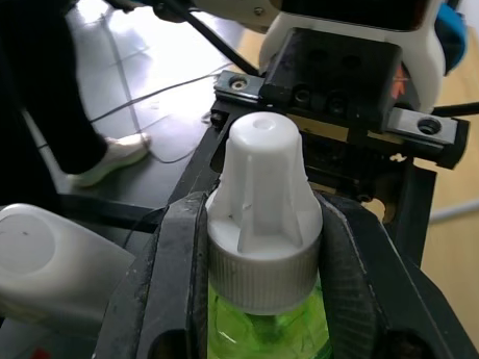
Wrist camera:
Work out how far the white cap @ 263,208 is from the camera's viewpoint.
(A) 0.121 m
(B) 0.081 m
B
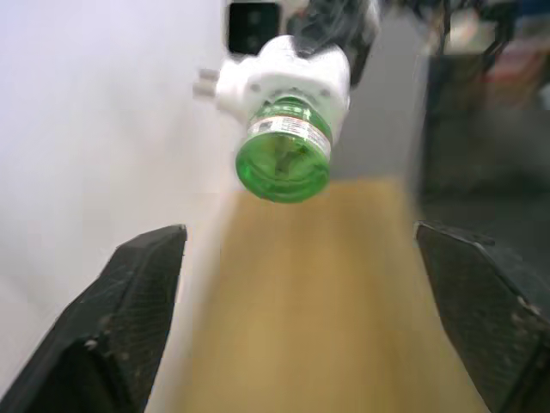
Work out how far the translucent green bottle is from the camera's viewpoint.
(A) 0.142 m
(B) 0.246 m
A
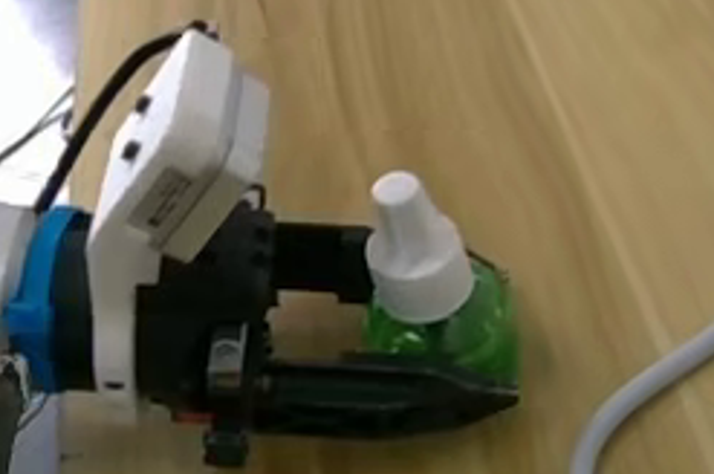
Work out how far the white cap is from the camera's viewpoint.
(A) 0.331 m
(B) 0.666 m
A
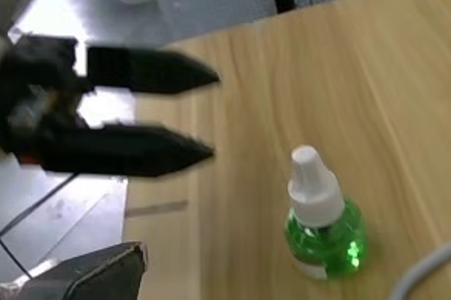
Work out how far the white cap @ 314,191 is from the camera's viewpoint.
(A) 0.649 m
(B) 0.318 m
B
